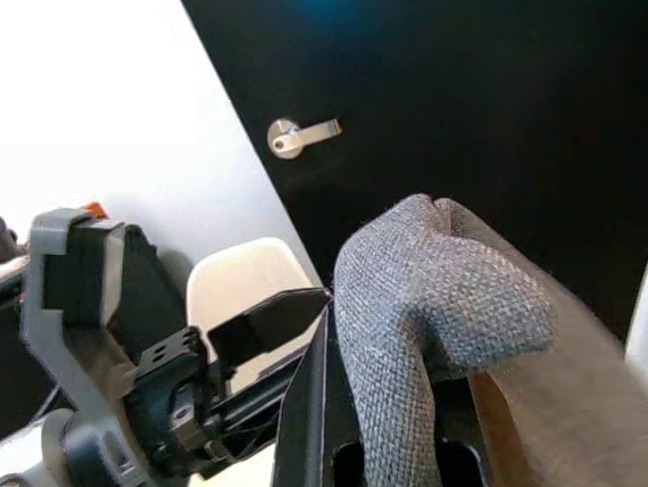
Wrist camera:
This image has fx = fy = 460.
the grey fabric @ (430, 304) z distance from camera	0.06 m
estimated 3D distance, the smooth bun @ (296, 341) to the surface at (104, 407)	Not found
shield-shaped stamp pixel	Shield-shaped stamp not found
